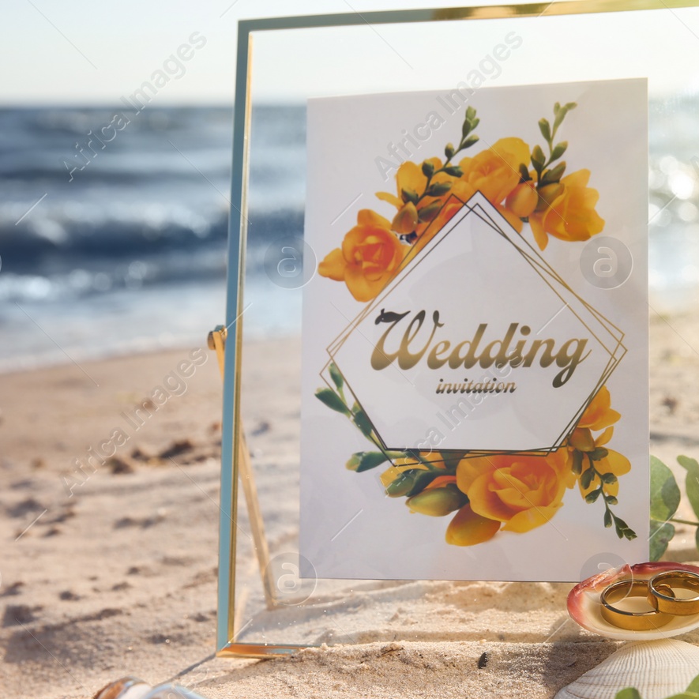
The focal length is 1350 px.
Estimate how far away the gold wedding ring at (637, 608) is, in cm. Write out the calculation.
Edges: (602, 616), (674, 617)
True span ~ 2.1 cm
Apparent span = sqrt((674 - 602)**2 + (617 - 616)**2) = 72 px
Distance from the camera = focal length * true span / apparent span = 1350 * 2.1 / 72 = 39.4 cm
